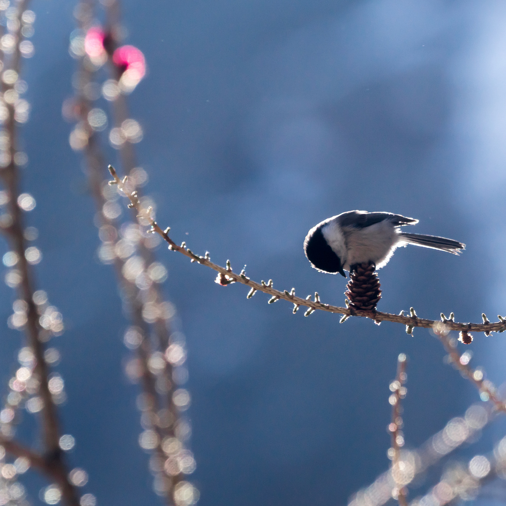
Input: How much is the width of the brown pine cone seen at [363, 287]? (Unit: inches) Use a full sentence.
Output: The width of the brown pine cone seen at [363, 287] is 0.8 in.
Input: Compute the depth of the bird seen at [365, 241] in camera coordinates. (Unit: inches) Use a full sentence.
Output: By my estimate, the bird seen at [365, 241] is 23.2 in from the camera.
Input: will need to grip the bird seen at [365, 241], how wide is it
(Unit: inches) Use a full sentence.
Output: Measured across, the bird seen at [365, 241] comes to 1.6 in.
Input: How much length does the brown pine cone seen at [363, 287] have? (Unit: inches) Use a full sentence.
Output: Based on the photo, the length of the brown pine cone seen at [363, 287] is estimated at 1.1 in.
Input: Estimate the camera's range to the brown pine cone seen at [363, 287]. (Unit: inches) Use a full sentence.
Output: In camera coordinates, the brown pine cone seen at [363, 287] has a depth of 18.7 in.
